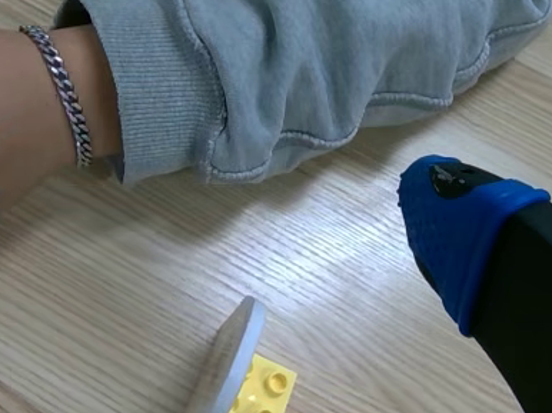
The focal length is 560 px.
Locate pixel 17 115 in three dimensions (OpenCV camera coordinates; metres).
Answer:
(-0.101, -0.036, 0.211)

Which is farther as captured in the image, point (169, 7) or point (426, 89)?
point (426, 89)

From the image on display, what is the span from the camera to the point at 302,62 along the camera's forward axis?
246 mm

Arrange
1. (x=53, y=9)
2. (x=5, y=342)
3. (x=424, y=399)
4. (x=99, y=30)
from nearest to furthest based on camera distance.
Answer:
(x=99, y=30) < (x=5, y=342) < (x=424, y=399) < (x=53, y=9)

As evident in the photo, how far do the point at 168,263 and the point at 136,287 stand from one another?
0.019 m

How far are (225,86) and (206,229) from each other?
0.286ft

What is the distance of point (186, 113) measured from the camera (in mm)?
236

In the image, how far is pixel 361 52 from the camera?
0.252 metres

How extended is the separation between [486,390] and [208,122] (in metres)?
0.195

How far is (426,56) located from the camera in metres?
0.280

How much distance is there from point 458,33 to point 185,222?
0.558ft

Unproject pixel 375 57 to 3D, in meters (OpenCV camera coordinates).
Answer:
(0.046, -0.069, 0.258)

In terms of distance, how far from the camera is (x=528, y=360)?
9.1cm

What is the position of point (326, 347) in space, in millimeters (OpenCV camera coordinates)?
(25, 69, 284)

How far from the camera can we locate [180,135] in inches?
9.42

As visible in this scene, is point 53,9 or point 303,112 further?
point 53,9

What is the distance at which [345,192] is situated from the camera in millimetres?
318

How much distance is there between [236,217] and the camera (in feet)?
0.978

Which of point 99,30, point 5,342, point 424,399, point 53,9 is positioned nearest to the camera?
point 99,30

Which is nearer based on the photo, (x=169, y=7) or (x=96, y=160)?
(x=169, y=7)

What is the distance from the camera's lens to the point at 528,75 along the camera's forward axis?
1.258ft

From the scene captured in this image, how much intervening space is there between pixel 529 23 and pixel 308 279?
0.188 metres

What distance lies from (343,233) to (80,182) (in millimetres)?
142
